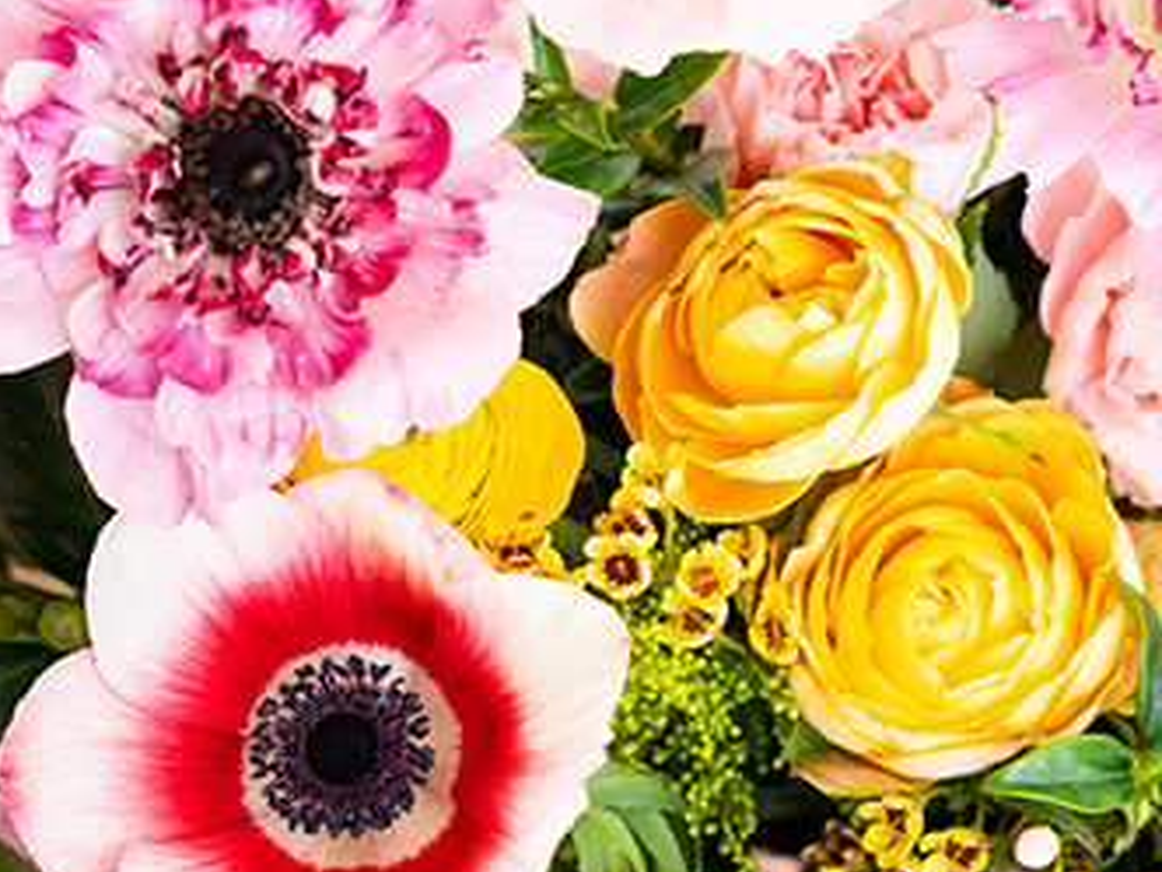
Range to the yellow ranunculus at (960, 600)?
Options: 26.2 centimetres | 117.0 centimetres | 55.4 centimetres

55.4 centimetres

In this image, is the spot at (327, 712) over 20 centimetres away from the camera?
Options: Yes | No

Yes

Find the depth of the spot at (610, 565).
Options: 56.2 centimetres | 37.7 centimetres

56.2 centimetres

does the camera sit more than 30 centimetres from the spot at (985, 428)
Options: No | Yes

Yes

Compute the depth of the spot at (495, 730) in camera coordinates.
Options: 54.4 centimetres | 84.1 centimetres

54.4 centimetres

